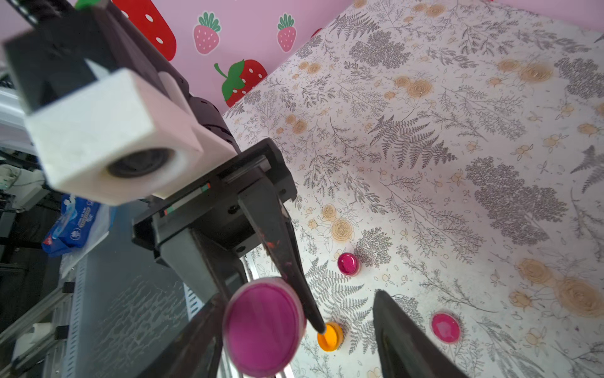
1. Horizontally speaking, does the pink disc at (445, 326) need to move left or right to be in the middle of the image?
Left.
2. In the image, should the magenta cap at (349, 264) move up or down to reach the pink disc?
Down.
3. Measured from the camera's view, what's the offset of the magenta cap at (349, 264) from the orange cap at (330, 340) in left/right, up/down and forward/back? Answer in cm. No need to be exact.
3 cm right, 9 cm up and 3 cm forward.
